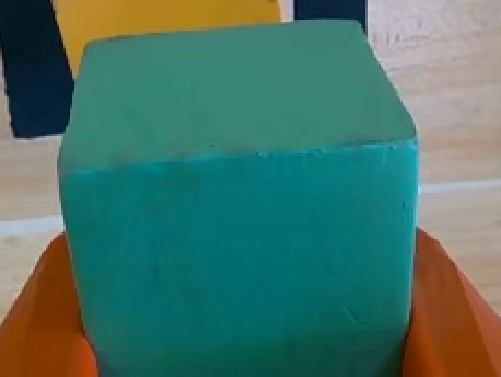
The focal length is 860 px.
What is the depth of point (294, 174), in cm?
9.6
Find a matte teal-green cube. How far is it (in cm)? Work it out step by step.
Position in the image: (241, 226)
Edges: (69, 237), (415, 209)
Size in the image = √((415 - 69)² + (237 - 209)²) = 347 px
Physical size ≈ 4.0 cm
Distance from the camera = focal length × physical size / size in the image = 860 × 4.0 / 347 = 9.9 cm
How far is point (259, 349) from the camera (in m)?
0.109
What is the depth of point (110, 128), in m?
0.103
